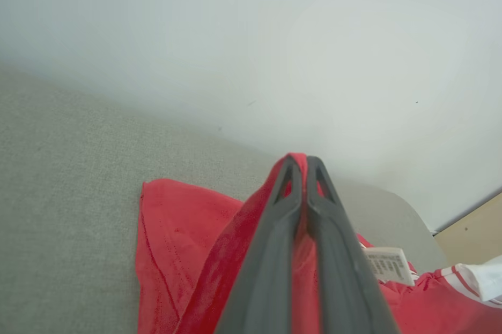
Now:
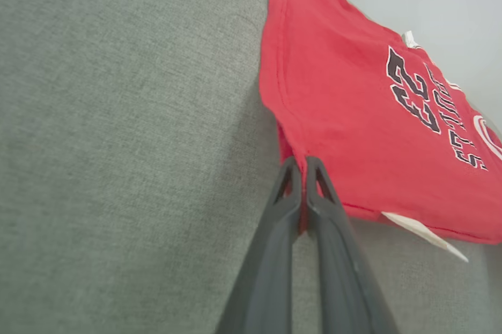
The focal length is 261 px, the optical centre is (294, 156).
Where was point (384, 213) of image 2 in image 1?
out of view
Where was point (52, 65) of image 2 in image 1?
out of view
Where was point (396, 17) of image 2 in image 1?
[289, 138]
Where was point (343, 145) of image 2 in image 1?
out of view
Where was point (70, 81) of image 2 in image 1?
out of view
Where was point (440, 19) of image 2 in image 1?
[329, 133]
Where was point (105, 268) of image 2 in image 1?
out of view
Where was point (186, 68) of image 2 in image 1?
out of view
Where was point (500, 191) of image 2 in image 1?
out of view
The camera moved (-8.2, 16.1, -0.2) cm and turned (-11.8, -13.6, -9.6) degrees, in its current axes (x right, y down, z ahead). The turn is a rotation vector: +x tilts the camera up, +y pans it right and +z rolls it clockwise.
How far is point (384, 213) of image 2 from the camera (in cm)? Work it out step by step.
Match in image 1: out of view, so can't triangulate
Depth by eye ~ 18.3 cm
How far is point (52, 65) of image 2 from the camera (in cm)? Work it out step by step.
Match in image 1: out of view, so can't triangulate
Depth by eye ~ 11.3 cm
